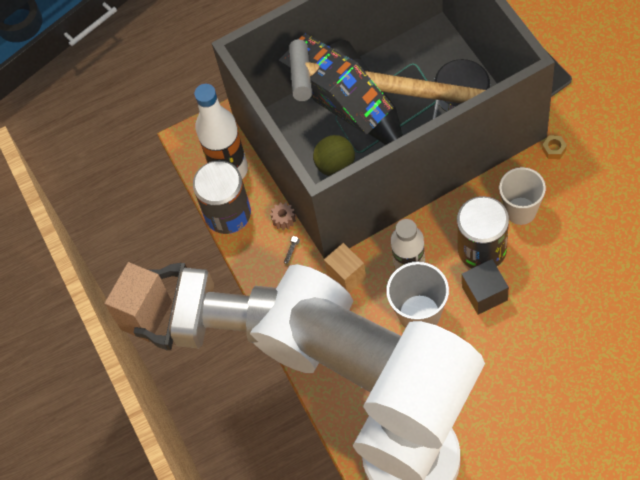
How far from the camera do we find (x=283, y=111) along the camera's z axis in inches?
90.96

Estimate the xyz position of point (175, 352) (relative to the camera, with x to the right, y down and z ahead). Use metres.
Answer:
(-0.312, 0.243, 3.113)

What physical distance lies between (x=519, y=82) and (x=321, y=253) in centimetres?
40.0

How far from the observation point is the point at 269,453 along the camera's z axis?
299.7 centimetres

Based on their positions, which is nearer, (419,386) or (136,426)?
(419,386)

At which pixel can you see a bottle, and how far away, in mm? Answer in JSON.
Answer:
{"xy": [407, 244], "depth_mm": 2078}

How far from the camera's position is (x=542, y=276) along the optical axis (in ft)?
7.057

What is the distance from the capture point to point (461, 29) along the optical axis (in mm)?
2319

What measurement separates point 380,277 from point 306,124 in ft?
0.959

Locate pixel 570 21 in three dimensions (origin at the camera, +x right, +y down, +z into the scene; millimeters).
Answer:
(406, -354, 2335)

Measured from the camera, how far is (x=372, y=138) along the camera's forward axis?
2245 mm

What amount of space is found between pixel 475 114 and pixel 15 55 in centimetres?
150.0

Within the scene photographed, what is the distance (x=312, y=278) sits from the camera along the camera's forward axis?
198.5 centimetres

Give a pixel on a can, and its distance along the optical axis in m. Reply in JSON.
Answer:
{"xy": [222, 197], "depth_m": 2.133}

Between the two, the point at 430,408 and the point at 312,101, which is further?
the point at 312,101

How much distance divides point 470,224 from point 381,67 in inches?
14.88

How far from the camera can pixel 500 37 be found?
2166mm

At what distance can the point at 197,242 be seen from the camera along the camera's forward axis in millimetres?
3221

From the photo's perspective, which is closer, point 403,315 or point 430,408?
point 430,408
